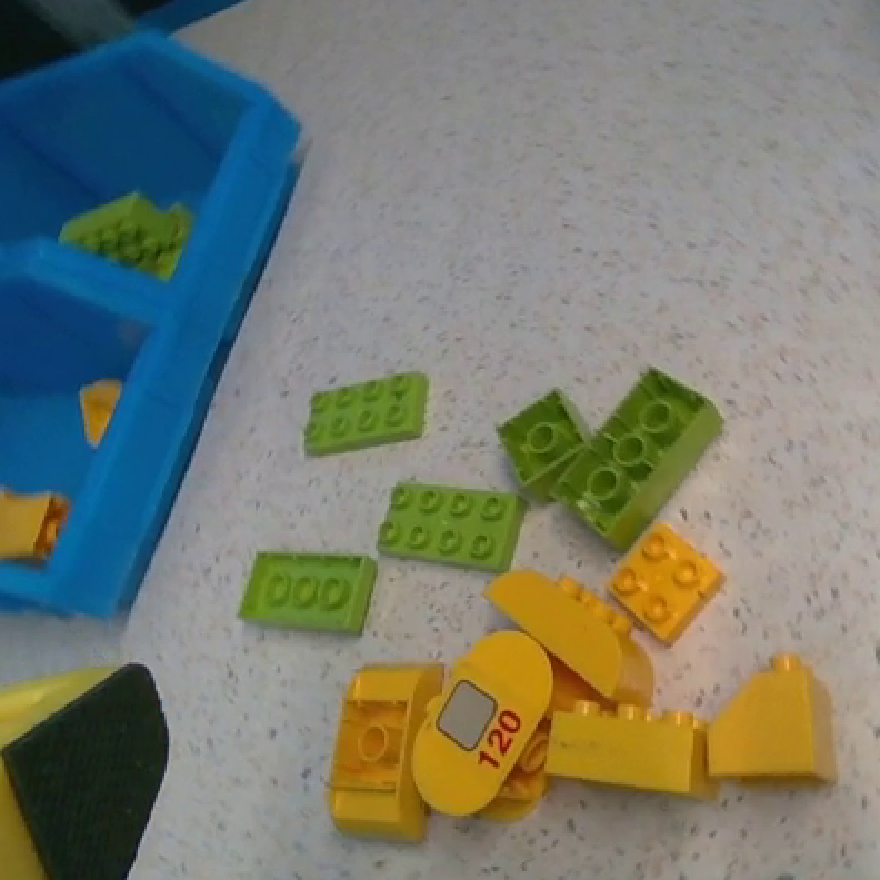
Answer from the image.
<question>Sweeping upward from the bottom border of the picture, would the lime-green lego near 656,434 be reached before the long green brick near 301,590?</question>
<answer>no</answer>
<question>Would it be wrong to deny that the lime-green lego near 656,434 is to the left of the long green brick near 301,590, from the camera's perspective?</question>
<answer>no</answer>
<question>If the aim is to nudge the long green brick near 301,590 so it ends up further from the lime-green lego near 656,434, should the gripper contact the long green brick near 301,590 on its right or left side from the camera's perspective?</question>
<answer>right</answer>
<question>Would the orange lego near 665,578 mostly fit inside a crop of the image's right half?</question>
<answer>yes</answer>
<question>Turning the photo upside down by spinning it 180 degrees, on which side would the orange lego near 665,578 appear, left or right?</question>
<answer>left</answer>
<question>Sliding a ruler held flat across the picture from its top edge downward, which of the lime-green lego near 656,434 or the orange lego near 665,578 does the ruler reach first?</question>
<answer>the lime-green lego</answer>
